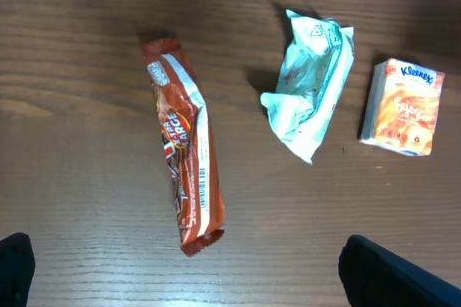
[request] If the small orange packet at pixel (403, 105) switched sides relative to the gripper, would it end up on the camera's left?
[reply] Yes
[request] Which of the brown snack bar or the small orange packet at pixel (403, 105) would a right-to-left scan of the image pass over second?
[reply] The brown snack bar
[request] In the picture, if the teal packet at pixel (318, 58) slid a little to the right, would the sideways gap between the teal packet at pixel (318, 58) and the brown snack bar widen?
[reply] Yes
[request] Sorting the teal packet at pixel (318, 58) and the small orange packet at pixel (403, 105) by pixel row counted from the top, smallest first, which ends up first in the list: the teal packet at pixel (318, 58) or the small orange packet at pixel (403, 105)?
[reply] The teal packet
